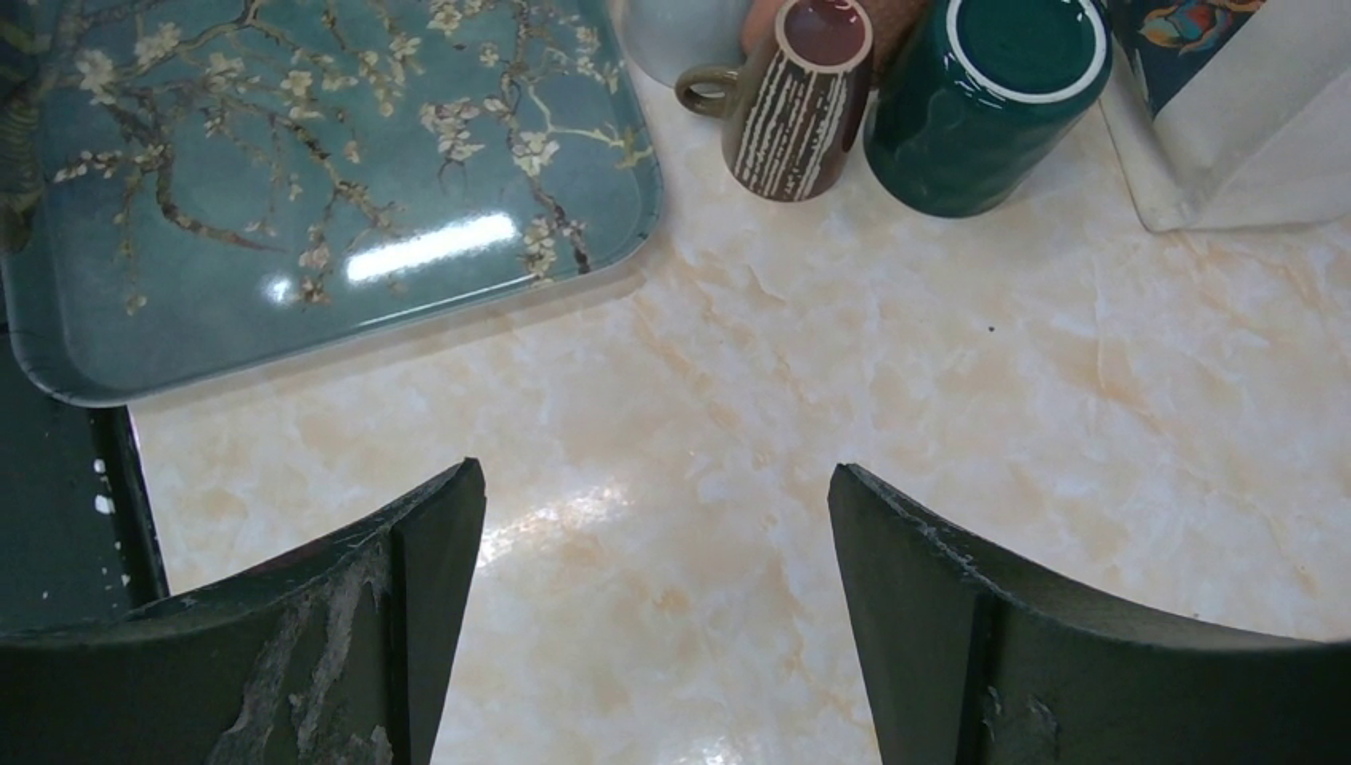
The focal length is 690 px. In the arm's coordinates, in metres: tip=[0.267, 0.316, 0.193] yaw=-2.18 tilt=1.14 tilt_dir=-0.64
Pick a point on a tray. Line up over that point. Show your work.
Tray: pixel (340, 166)
Spot straight below the gripper: (640, 534)
Gap right in the image ≈ -0.155 m
Gap up in the image ≈ 0.180 m
Image right, in the arm's axes = (cos(yaw), sin(yaw)) = (cos(-2.18), sin(-2.18)) = (-0.572, -0.820)
Image up, in the arm's axes = (-sin(yaw), cos(yaw)) = (0.820, -0.572)
Move = gap right × image right + gap up × image up = -0.155 × (-0.572, -0.820) + 0.180 × (0.820, -0.572) = (0.236, 0.024) m
New position = tip + move = (0.267, 0.316) + (0.236, 0.024) = (0.503, 0.340) m
Distance to move = √(0.236² + 0.024²) = 0.237 m
Lined up already (within 0.02 m)? 0.237 ≥ 0.02, so no
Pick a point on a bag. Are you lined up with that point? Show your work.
Bag: pixel (1225, 99)
Spot straight below the gripper: (640, 534)
Gap right in the image ≈ 0.268 m
Gap up in the image ≈ 0.194 m
Image right, in the arm's axes = (cos(yaw), sin(yaw)) = (cos(-2.18), sin(-2.18)) = (-0.572, -0.820)
Image up, in the arm's axes = (-sin(yaw), cos(yaw)) = (0.820, -0.572)
Move = gap right × image right + gap up × image up = 0.268 × (-0.572, -0.820) + 0.194 × (0.820, -0.572) = (0.006, -0.331) m
New position = tip + move = (0.267, 0.316) + (0.006, -0.331) = (0.273, -0.015) m
Distance to move = √(0.006² + (-0.331)²) = 0.331 m
Lined up (within 0.02 m)? 0.331 ≥ 0.02, so no
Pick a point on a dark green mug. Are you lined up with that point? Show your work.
Dark green mug: pixel (991, 86)
Spot straight below the gripper: (640, 534)
Gap right in the image ≈ 0.141 m
Gap up in the image ≈ 0.176 m
Image right, in the arm's axes = (cos(yaw), sin(yaw)) = (cos(-2.18), sin(-2.18)) = (-0.572, -0.820)
Image up, in the arm's axes = (-sin(yaw), cos(yaw)) = (0.820, -0.572)
Move = gap right × image right + gap up × image up = 0.141 × (-0.572, -0.820) + 0.176 × (0.820, -0.572) = (0.064, -0.216) m
New position = tip + move = (0.267, 0.316) + (0.064, -0.216) = (0.331, 0.100) m
Distance to move = √(0.064² + (-0.216)²) = 0.225 m
Lined up (within 0.02 m)? 0.225 ≥ 0.02, so no
